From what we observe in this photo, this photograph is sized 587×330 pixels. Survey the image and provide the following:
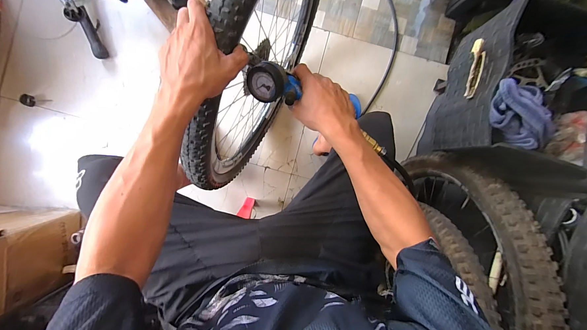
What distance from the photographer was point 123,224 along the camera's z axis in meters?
0.29

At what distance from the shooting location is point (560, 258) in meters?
0.43

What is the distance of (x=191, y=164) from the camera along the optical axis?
0.47 metres

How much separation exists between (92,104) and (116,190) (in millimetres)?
965

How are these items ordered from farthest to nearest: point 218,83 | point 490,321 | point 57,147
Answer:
point 57,147 → point 490,321 → point 218,83

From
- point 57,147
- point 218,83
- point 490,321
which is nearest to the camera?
point 218,83

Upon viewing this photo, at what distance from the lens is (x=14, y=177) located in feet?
3.31

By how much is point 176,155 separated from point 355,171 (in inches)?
10.14

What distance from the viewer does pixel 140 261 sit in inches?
11.89

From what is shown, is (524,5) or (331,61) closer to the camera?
(524,5)

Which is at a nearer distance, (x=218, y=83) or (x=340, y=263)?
(x=218, y=83)

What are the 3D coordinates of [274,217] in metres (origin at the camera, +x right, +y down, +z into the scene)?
(-0.038, 0.105, 0.506)

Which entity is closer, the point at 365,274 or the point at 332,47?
the point at 365,274

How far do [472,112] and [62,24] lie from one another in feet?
4.59

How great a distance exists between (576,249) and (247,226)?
56.5 centimetres

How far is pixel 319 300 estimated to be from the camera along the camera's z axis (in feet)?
1.10

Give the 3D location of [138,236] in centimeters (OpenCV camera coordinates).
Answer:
(-18.3, 8.5, 29.9)

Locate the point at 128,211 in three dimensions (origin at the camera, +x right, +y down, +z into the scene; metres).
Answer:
(-0.189, 0.053, 0.291)

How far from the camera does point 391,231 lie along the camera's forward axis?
0.37 metres

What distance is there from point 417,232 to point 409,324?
4.76 inches

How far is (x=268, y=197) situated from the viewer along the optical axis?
102.6cm

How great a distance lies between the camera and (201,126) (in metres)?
0.41

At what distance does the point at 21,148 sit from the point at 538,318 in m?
1.60
